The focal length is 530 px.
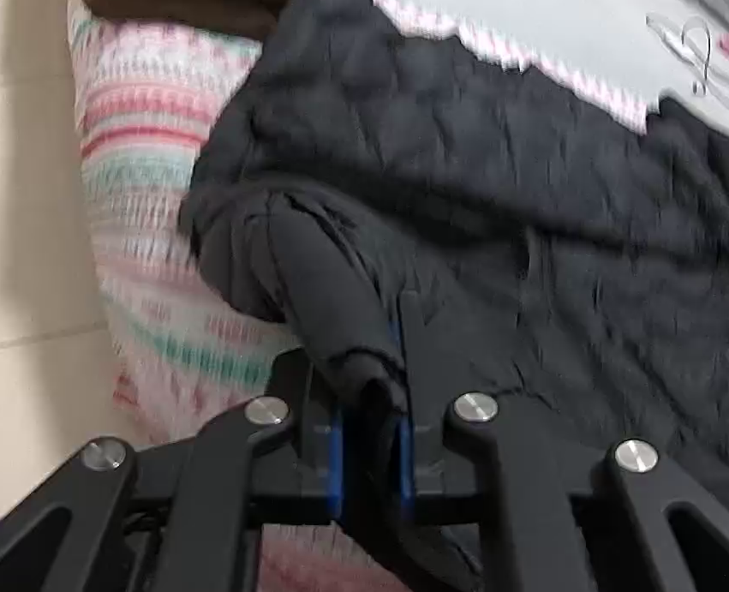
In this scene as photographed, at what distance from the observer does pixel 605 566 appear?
0.211ft

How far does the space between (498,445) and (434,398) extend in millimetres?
15

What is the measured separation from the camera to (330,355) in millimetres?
92

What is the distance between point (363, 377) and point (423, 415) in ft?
0.040

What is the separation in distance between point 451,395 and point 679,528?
0.043 m

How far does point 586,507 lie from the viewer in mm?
71

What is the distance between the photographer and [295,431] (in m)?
0.083

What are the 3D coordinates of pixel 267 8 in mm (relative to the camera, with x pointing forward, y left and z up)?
(424, 90, 256)

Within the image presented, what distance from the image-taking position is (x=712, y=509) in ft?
0.193

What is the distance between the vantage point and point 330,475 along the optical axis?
2.97 inches

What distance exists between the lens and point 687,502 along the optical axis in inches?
2.41

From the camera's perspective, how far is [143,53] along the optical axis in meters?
0.380

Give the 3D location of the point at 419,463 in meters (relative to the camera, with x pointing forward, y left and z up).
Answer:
(0.076, -0.008, -0.025)

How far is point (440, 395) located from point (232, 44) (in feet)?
1.398

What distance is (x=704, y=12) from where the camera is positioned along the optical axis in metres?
1.409

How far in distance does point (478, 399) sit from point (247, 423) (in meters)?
0.036

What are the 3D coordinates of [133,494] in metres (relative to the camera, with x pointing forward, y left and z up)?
(0.069, 0.033, -0.031)

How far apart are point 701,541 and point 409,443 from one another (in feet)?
0.152
